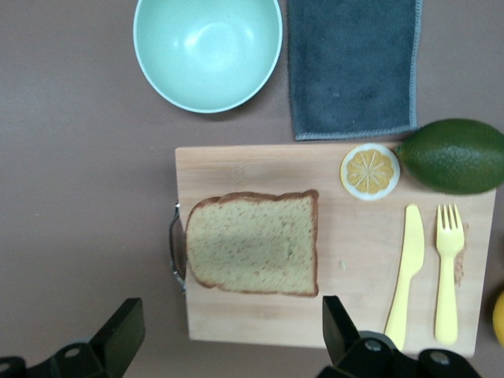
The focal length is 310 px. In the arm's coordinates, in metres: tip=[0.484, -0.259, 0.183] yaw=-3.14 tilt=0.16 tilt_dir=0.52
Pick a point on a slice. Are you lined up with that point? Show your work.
Slice: at (250, 240)
Going straight down, the gripper lands at: (262, 218)
Error right in the image ~ -0.012 m
Error up in the image ~ -0.025 m
Image right, in the arm's axes = (cos(yaw), sin(yaw)) = (cos(-3.14), sin(-3.14)) = (-1.000, -0.002)
Image up, in the arm's axes = (-sin(yaw), cos(yaw)) = (0.002, -1.000)
Move = error right * image right + error up * image up = -0.012 * (-1.000, -0.002) + (-0.025) * (0.002, -1.000) = (0.012, 0.025) m
Target = tip + move = (0.484, -0.259) + (0.012, 0.025) = (0.496, -0.234) m
Distance to move = sqrt(0.012**2 + 0.025**2) = 0.028 m
Lined up (within 0.02 m)? 0.028 >= 0.02, so no
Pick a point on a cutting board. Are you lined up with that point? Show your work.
Cutting board: at (359, 242)
Going straight down, the gripper lands at: (262, 218)
Error right in the image ~ 0.103 m
Error up in the image ~ -0.028 m
Image right, in the arm's axes = (cos(yaw), sin(yaw)) = (cos(-3.14), sin(-3.14)) = (-1.000, -0.002)
Image up, in the arm's axes = (-sin(yaw), cos(yaw)) = (0.002, -1.000)
Move = error right * image right + error up * image up = 0.103 * (-1.000, -0.002) + (-0.028) * (0.002, -1.000) = (-0.103, 0.028) m
Target = tip + move = (0.484, -0.259) + (-0.103, 0.028) = (0.381, -0.231) m
Distance to move = sqrt((-0.103)**2 + 0.028**2) = 0.107 m
Lined up (within 0.02 m)? 0.107 >= 0.02, so no
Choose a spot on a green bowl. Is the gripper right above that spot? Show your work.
Green bowl: at (207, 53)
Going straight down, the gripper lands at: (262, 218)
Error right in the image ~ -0.057 m
Error up in the image ~ 0.168 m
Image right, in the arm's axes = (cos(yaw), sin(yaw)) = (cos(-3.14), sin(-3.14)) = (-1.000, -0.002)
Image up, in the arm's axes = (-sin(yaw), cos(yaw)) = (0.002, -1.000)
Move = error right * image right + error up * image up = -0.057 * (-1.000, -0.002) + 0.168 * (0.002, -1.000) = (0.057, -0.168) m
Target = tip + move = (0.484, -0.259) + (0.057, -0.168) = (0.541, -0.427) m
Distance to move = sqrt(0.057**2 + (-0.168)**2) = 0.177 m
Lined up (within 0.02 m)? 0.177 >= 0.02, so no
